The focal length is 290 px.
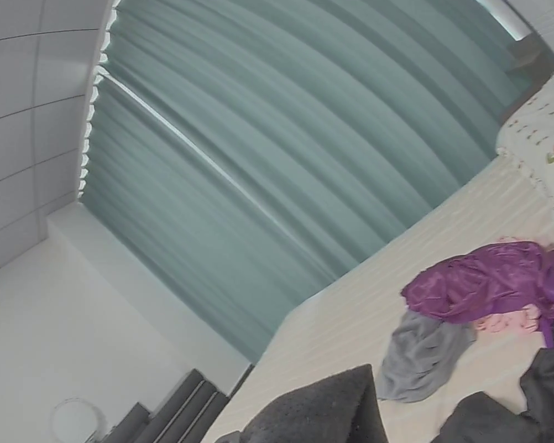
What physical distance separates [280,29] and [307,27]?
0.151 m

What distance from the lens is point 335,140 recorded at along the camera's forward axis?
5.397 feet

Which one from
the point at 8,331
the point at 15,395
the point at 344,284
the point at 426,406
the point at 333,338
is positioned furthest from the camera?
the point at 8,331

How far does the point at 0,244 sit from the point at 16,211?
1.385 feet

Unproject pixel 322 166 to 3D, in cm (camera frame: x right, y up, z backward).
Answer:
(27.1, 32.7, -173.6)

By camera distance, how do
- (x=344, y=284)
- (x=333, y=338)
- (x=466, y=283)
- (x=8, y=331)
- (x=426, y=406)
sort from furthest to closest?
1. (x=8, y=331)
2. (x=344, y=284)
3. (x=333, y=338)
4. (x=466, y=283)
5. (x=426, y=406)

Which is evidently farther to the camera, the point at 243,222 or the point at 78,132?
the point at 78,132

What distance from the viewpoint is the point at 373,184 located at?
1.651 meters

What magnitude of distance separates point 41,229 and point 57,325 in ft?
3.791

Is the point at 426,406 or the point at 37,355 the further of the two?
the point at 37,355

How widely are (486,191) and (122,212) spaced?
9.698 feet

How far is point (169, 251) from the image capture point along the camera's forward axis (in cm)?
269.2

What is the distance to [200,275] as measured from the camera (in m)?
2.634

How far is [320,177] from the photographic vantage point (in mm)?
1766

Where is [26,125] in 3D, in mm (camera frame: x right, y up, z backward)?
(-1949, 891, -1805)

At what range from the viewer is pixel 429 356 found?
47.1 centimetres

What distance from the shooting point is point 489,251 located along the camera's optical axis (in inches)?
19.88

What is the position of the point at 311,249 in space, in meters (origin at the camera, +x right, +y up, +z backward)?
(0.237, -0.191, -1.993)

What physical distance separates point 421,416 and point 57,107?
2.944m

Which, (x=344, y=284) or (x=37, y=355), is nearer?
(x=344, y=284)

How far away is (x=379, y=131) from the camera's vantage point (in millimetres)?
1528

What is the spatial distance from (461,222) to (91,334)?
3.174m

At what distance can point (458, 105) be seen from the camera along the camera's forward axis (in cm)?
131.5
